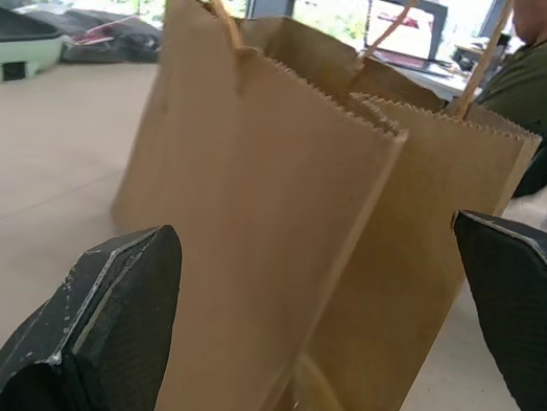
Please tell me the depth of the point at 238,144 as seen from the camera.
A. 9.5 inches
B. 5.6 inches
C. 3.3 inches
B.

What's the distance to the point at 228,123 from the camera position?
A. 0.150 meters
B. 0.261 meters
A.

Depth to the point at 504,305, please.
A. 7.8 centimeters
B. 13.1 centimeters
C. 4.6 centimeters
A.

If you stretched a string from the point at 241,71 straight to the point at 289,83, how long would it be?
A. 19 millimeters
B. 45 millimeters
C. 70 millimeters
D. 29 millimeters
D.

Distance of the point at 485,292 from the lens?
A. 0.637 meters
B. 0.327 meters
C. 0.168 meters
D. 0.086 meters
D.

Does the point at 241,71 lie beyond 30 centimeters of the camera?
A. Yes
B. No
B.

